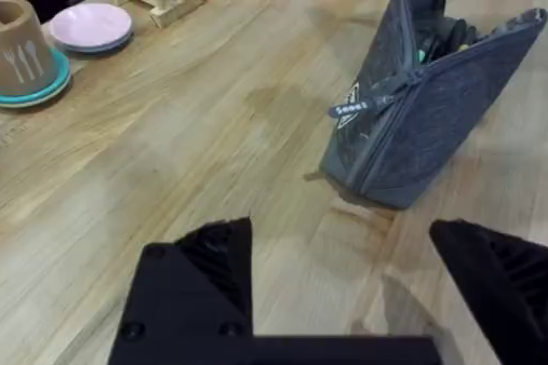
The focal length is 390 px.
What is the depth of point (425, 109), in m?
0.267
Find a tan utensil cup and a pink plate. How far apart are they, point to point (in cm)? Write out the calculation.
Tan utensil cup: pixel (10, 49), depth ≈ 30.3 cm
Pink plate: pixel (92, 26), depth ≈ 40.4 cm
Gap across the image ≈ 6.5 cm
Depth gap = 40.4 − 30.3 = 10.1 cm
Total distance = √(gap across the image² + depth gap²) = √(6.5² + 10.1²) = 12.0 cm
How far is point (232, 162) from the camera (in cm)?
31.9
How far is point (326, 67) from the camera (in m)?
0.400
